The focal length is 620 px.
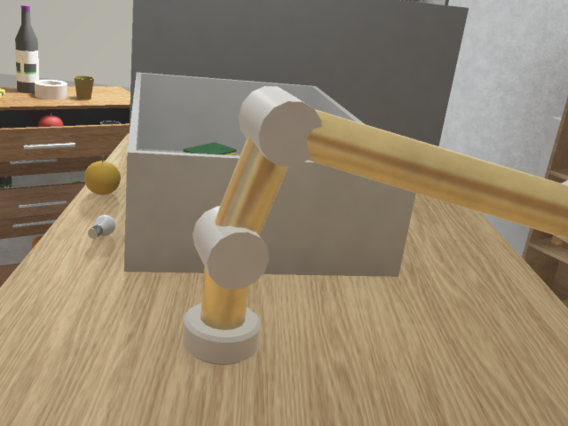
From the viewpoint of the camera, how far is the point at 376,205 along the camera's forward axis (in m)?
0.879

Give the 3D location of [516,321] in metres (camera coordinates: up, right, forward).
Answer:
(-0.146, 0.313, 0.847)

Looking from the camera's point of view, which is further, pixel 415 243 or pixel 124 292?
pixel 415 243

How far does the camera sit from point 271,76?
1530mm

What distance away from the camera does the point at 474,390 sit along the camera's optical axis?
0.688 metres

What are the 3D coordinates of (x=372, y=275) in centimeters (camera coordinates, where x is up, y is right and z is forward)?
(-9.2, 13.0, 92.2)

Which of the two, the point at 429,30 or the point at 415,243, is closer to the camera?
the point at 415,243

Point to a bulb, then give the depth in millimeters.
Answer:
(102,226), 917 millimeters

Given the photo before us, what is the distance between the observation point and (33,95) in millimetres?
2196

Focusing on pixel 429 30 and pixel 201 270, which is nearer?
pixel 201 270

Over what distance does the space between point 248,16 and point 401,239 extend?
31.56 inches

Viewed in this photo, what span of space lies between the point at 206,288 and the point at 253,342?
8.0cm

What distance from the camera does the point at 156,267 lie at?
0.848m

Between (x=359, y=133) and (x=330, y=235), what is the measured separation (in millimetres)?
295

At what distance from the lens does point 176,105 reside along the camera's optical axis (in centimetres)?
135.6

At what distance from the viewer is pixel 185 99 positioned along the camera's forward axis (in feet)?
4.449

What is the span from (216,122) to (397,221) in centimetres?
62.2

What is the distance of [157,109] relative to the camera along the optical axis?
1352mm
